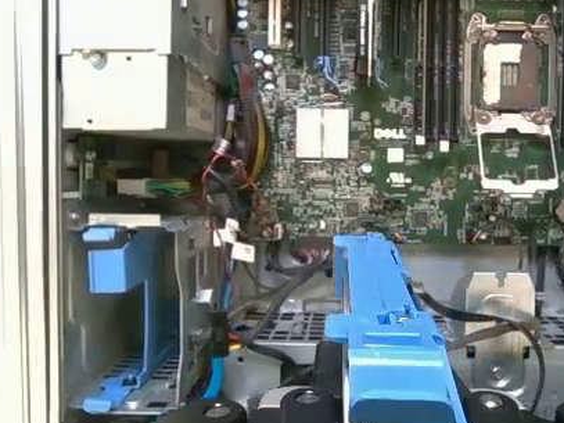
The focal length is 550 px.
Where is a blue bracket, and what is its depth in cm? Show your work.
Position in the image: (401, 383)
Opposite edges: (348, 380), (448, 361)
Size in the image = √((448 - 348)² + (380 - 361)²) = 102 px
Physical size ≈ 2.1 cm
Distance = focal length · physical size / size in the image = 550 · 2.1 / 102 = 11.3 cm
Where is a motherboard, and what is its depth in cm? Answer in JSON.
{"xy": [433, 36], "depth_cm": 46.4}
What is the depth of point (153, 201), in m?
0.410
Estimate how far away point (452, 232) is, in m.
0.475
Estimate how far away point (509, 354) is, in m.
0.392
